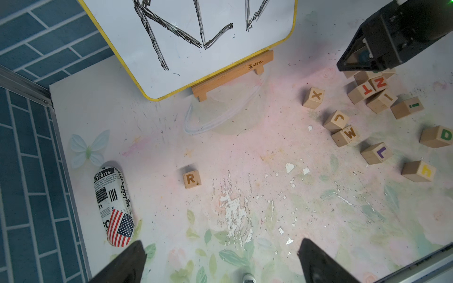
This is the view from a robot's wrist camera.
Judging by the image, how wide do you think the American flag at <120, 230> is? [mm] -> 49 millimetres
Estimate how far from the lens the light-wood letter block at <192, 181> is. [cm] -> 33 centimetres
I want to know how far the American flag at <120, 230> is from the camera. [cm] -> 32 centimetres
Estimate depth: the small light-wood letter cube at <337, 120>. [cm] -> 33 centimetres
